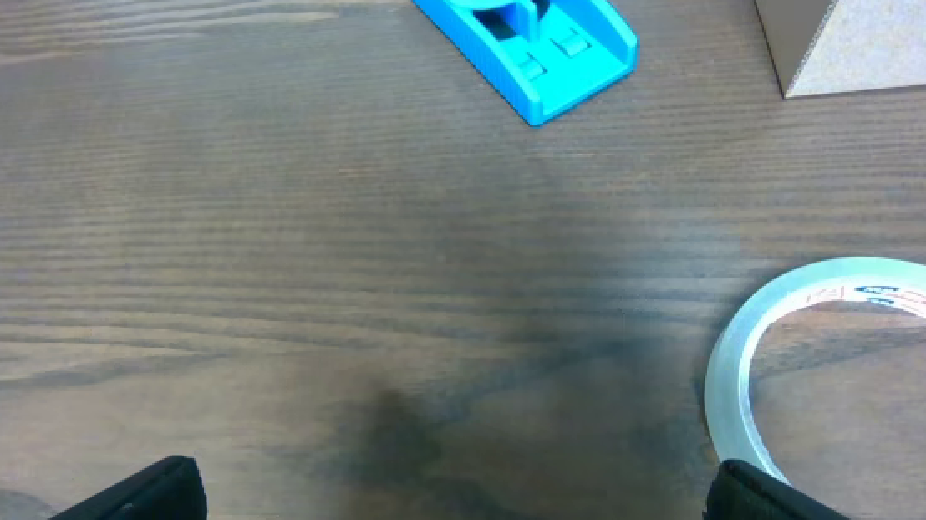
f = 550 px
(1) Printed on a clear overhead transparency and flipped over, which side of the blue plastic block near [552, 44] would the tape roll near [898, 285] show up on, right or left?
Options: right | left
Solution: left
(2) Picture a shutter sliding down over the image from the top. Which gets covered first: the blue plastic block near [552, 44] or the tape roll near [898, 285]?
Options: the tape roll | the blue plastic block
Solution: the blue plastic block
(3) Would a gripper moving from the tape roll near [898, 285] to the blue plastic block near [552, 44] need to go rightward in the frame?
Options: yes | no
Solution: no
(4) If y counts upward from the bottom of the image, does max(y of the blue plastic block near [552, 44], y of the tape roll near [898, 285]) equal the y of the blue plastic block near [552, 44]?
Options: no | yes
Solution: yes
